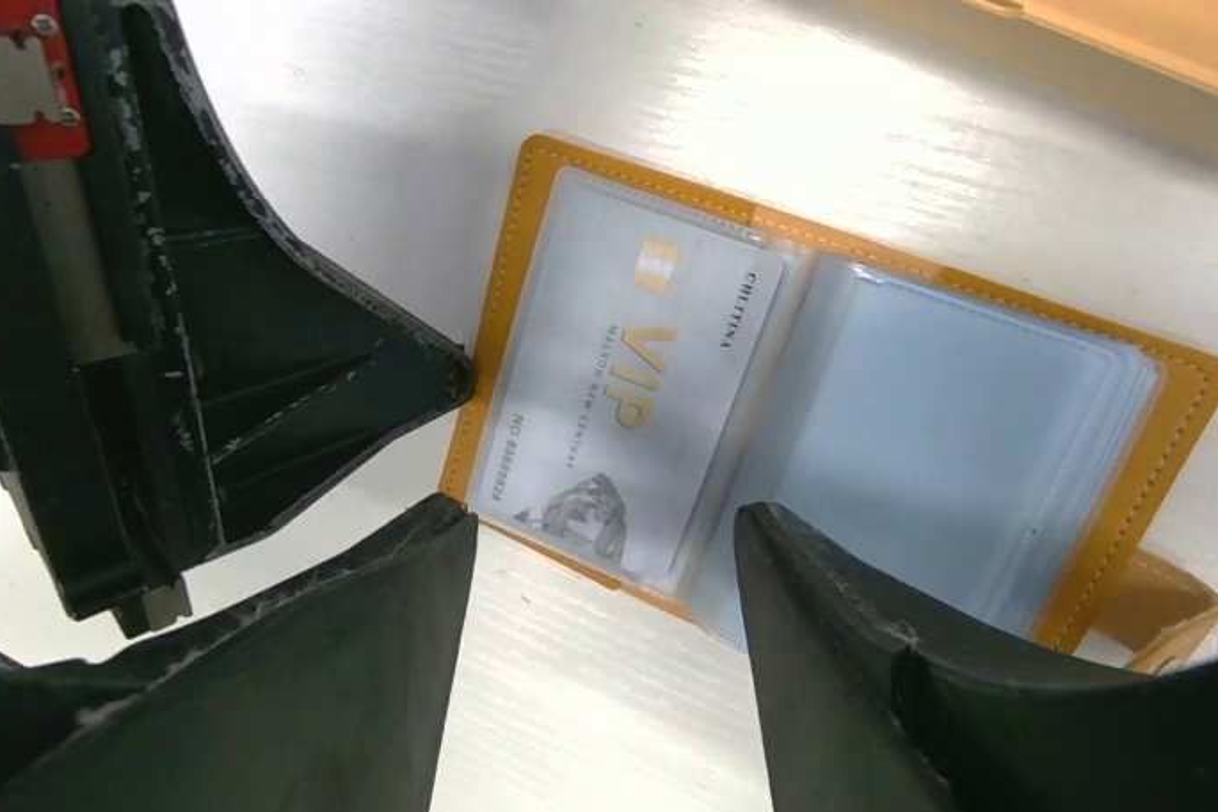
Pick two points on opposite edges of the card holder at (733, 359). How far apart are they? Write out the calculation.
Real span ≈ 16.2 cm
Edges: (481, 335), (1135, 553)
Span in pixels = sqrt((1135 - 481)^2 + (553 - 335)^2) = 689 px
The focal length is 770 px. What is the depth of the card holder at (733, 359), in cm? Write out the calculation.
Depth = focal length * real span / span in pixels = 770 * 16.2 / 689 = 18.1 cm
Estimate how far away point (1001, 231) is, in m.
0.16
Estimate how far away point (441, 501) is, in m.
0.14
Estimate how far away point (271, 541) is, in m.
0.25
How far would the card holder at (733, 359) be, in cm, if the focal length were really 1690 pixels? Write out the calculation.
Depth = focal length * real span / span in pixels = 1690 * 16.2 / 689 = 39.7 cm
